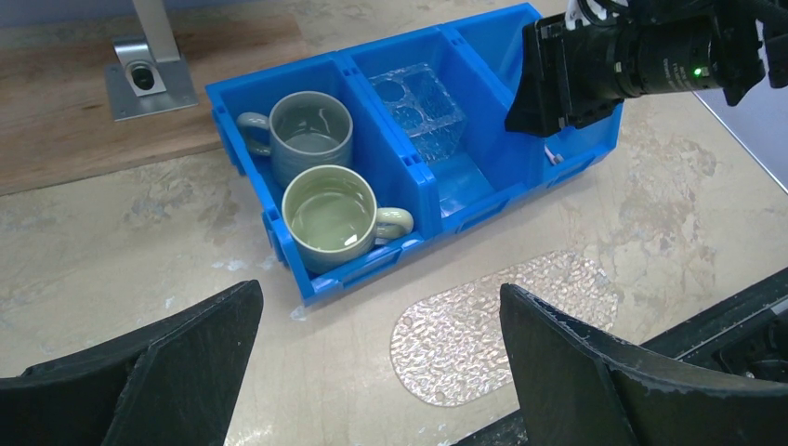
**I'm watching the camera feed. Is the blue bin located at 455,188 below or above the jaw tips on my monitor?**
Above

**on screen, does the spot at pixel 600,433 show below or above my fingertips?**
Below

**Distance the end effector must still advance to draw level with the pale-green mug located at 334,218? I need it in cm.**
~22 cm

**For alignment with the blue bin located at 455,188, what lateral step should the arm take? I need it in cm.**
Right: 8 cm

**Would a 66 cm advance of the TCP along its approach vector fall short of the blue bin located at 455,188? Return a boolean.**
False

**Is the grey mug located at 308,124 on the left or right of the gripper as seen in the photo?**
Left

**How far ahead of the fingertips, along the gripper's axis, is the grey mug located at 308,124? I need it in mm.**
~334 mm

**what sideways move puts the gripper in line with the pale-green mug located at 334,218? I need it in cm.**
Left: 6 cm

